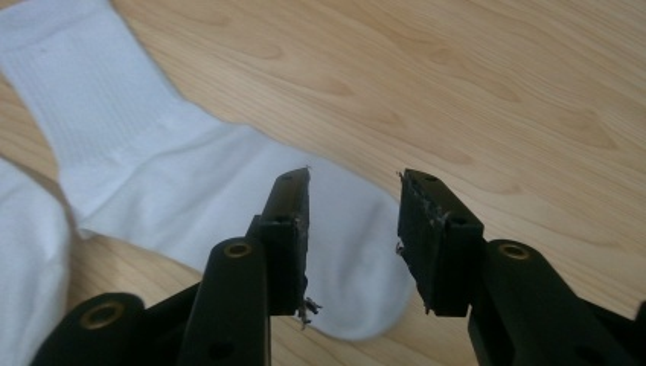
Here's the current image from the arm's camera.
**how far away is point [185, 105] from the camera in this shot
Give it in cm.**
about 19.5 centimetres

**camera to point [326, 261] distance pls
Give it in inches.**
about 7.0 inches

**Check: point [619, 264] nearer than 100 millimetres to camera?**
no

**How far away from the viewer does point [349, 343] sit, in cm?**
about 16.7 centimetres

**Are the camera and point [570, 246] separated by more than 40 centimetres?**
no

